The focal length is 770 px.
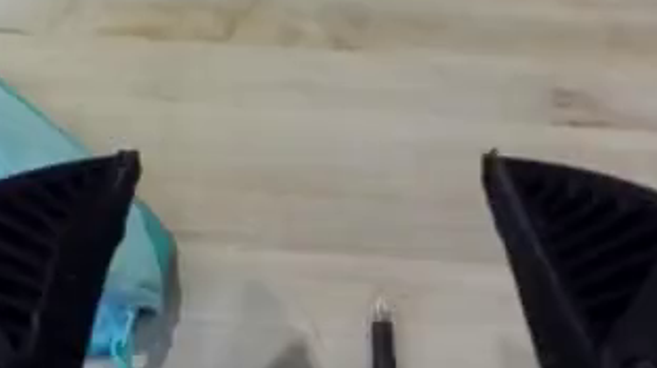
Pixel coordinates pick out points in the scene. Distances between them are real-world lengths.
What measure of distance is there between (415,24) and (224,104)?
0.138 m

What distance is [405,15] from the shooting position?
0.507 m

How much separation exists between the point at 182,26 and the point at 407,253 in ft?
0.690

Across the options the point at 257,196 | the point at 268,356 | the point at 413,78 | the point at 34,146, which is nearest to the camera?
the point at 34,146

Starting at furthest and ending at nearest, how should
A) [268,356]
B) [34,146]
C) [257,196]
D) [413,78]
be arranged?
[413,78]
[257,196]
[268,356]
[34,146]

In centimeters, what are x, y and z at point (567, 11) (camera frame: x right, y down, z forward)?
(16.0, -11.6, 51.0)

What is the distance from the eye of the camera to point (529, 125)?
47.5 centimetres

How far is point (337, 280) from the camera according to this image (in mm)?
434

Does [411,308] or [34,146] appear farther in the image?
[411,308]

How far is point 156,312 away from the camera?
42.0 cm

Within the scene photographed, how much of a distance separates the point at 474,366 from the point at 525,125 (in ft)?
0.492

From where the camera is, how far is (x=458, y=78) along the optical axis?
0.487m

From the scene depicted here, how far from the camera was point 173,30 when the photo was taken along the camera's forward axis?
0.500 metres

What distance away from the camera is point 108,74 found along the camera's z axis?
485 millimetres

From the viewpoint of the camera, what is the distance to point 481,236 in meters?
0.445

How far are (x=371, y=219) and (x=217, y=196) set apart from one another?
90mm

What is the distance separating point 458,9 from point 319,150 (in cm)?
14.1

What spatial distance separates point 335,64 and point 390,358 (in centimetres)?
18.7

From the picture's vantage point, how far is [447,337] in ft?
1.386

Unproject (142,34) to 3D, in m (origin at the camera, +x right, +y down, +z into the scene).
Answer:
(-0.123, -0.099, 0.498)

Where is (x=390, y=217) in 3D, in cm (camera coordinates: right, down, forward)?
(3.5, 1.9, 44.9)

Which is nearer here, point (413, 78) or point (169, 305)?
point (169, 305)

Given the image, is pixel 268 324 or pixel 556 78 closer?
pixel 268 324
